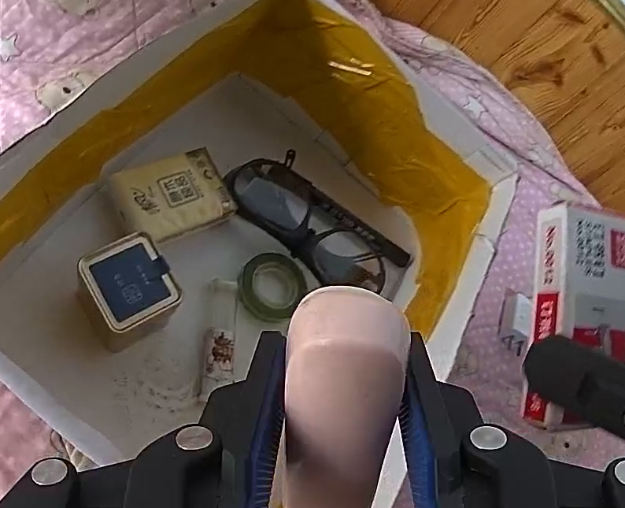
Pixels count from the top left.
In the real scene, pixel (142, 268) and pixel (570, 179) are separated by 19 inches, point to point.
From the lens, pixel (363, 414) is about 4 inches away.
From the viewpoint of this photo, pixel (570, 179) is 20 inches away.
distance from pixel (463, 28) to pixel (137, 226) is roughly 16 inches
